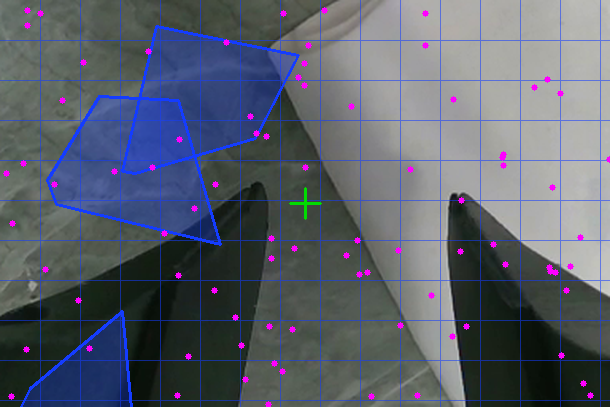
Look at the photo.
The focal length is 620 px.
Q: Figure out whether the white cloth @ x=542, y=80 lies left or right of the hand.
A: right
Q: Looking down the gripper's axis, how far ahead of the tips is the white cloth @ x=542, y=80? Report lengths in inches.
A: 2.4 inches
